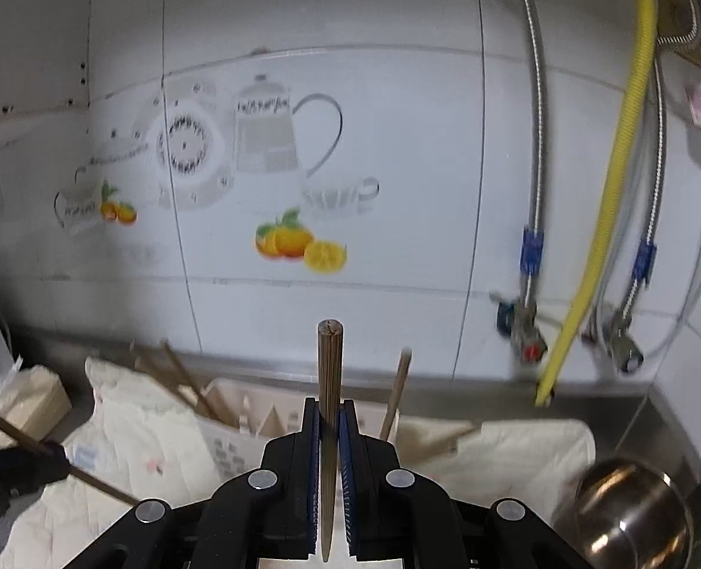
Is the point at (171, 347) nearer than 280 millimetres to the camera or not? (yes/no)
No.
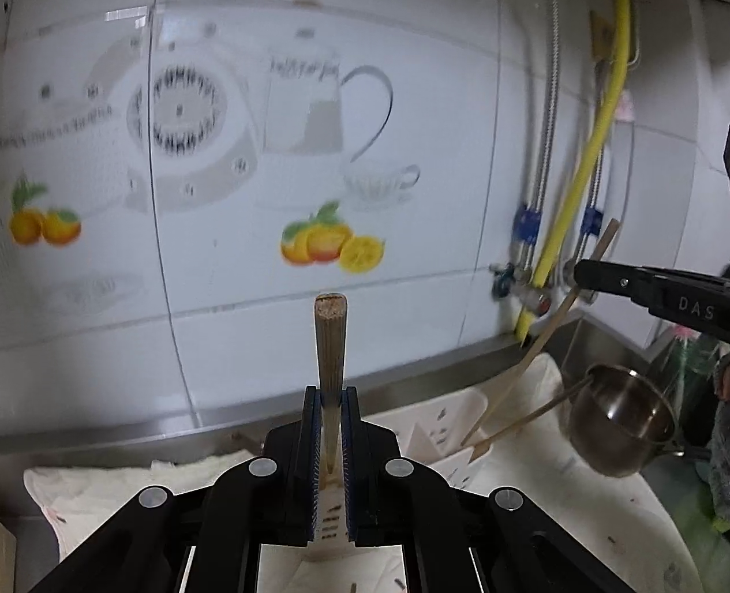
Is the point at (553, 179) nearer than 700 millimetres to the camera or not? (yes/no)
Yes.
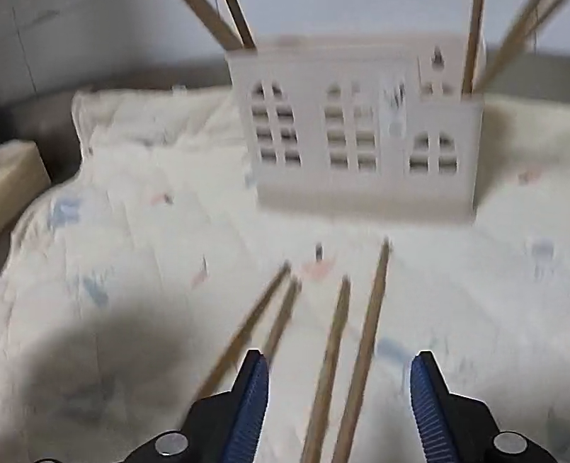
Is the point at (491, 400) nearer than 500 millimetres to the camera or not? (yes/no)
Yes.
